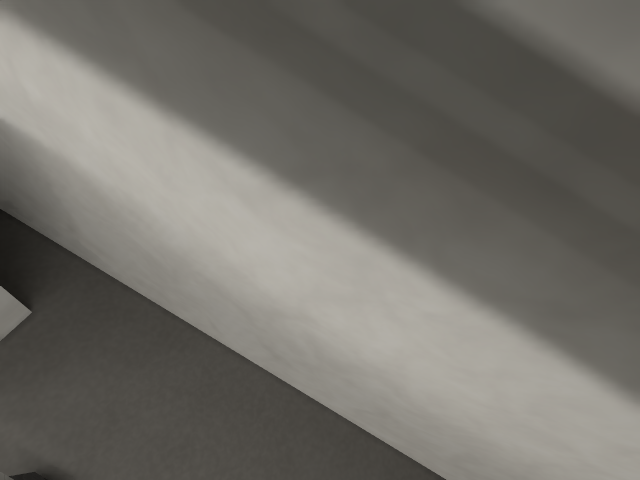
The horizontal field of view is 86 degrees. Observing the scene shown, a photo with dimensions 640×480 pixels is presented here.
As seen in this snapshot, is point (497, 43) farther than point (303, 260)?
No

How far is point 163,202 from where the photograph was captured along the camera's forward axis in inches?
62.26

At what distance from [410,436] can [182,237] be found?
2.158 meters

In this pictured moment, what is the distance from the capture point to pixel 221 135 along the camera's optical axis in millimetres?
1090

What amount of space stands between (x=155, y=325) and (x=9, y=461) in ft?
3.796

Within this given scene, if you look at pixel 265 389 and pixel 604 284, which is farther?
pixel 265 389

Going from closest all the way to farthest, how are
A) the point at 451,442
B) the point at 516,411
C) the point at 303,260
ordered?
the point at 303,260
the point at 516,411
the point at 451,442

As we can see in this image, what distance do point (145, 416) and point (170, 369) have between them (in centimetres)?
35.4

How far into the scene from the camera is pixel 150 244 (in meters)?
2.028

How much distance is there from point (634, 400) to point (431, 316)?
0.693m

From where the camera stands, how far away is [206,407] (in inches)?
106.02

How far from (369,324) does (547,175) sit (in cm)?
101.6

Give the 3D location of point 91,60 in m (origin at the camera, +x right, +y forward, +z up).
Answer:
(-0.738, 1.102, 0.580)

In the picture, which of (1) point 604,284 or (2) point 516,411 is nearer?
(1) point 604,284

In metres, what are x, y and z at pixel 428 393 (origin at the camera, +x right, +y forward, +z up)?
(0.583, 1.832, -0.824)

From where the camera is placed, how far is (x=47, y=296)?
2.731m

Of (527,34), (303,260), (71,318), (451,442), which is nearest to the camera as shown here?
(527,34)

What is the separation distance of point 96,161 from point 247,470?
237.6cm

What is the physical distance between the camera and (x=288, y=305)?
1800 millimetres

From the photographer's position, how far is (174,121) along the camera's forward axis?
1.140 meters

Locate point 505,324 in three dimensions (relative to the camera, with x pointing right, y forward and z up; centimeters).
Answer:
(62.6, 115.1, -28.5)

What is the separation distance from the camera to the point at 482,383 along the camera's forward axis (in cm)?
150.4

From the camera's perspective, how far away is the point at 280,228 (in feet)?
4.333
